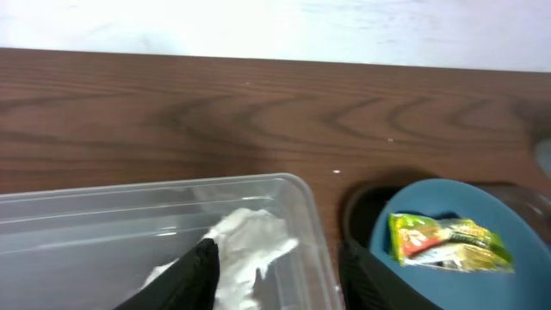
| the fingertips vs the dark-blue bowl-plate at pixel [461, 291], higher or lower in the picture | higher |
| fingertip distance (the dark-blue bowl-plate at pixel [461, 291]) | 292mm |
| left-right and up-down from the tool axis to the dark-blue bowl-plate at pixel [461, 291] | 192mm right, 181mm down |
